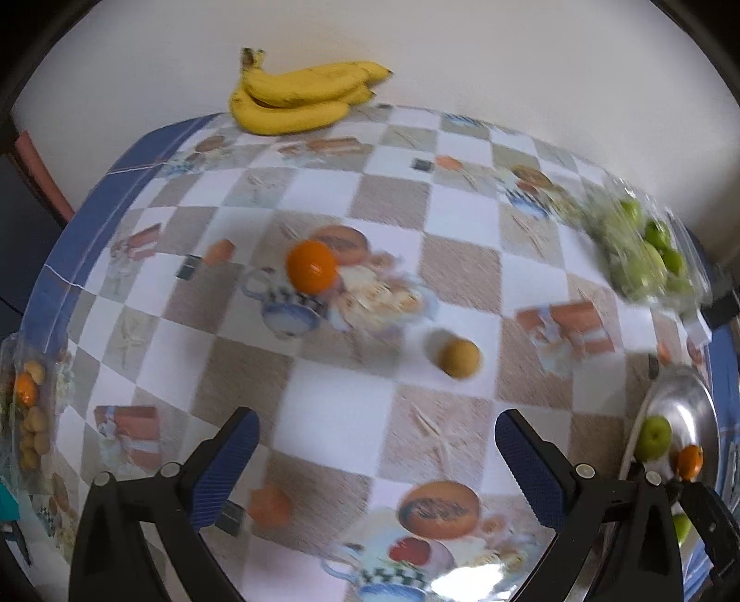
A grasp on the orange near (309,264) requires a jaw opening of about 1.3 inches.
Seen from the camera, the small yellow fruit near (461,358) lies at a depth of 6.3 inches.
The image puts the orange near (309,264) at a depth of 6.7 inches.
